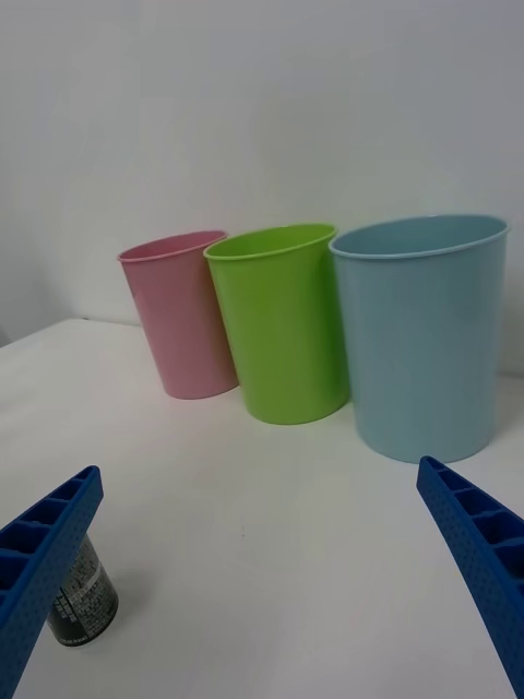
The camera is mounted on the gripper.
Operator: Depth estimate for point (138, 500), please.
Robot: 47.5 centimeters
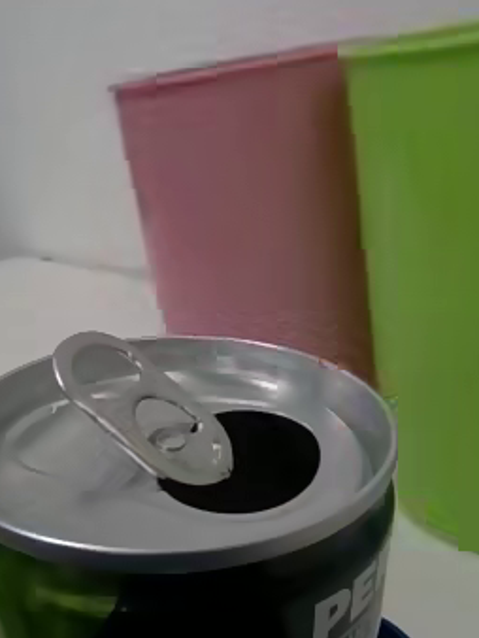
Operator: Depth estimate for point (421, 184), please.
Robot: 29.9 centimeters
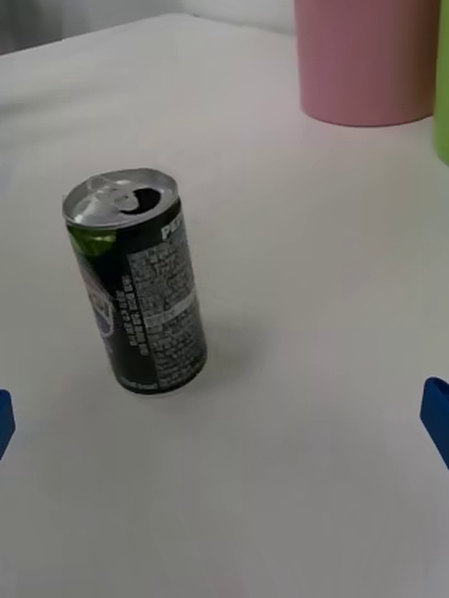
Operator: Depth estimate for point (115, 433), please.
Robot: 27.2 centimeters
